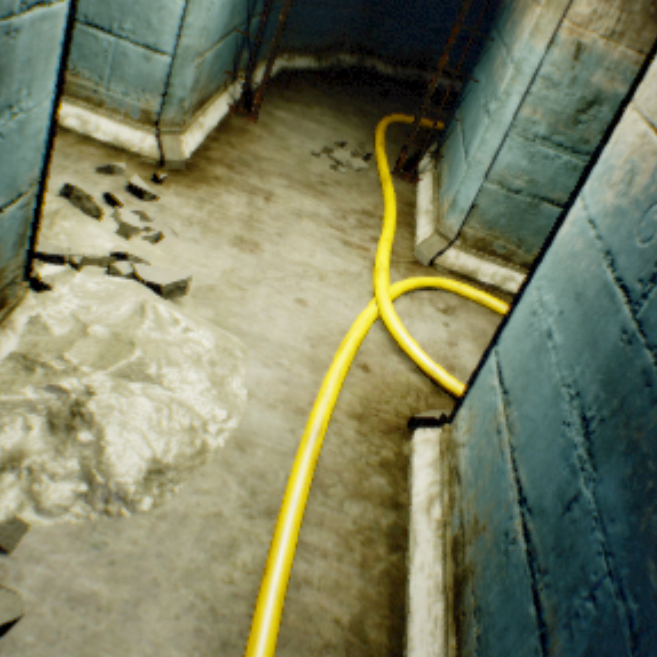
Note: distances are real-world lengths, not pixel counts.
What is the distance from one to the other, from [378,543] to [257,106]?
12.3 feet

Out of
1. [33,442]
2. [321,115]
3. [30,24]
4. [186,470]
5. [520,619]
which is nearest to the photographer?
[520,619]

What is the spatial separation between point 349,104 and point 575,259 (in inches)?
195

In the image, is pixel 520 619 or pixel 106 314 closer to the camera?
pixel 520 619

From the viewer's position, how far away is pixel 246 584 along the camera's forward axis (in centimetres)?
230

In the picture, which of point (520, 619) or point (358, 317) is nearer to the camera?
point (520, 619)

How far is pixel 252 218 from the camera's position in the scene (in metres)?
4.24

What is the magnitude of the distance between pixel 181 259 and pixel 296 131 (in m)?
2.39

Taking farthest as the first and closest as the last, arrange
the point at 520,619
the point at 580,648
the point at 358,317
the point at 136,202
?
the point at 136,202 → the point at 358,317 → the point at 520,619 → the point at 580,648

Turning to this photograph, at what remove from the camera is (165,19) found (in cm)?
401

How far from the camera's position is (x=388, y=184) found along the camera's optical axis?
5.22 m

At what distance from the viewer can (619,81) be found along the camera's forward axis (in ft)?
12.7

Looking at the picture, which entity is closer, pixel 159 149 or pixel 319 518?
pixel 319 518

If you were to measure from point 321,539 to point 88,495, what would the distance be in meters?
0.76

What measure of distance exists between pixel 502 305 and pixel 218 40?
7.98 feet

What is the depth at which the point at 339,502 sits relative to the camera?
106 inches

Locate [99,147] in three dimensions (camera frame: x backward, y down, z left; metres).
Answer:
(-4.31, -1.06, 1.31)

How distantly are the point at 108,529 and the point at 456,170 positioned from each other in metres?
3.23

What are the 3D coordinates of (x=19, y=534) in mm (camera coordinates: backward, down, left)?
(-2193, 573, 862)

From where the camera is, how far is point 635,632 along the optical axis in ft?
4.40

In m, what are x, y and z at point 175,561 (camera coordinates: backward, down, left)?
(-2.29, 0.69, 0.45)

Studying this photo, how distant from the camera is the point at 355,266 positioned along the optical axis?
419 centimetres

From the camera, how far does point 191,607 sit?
219cm
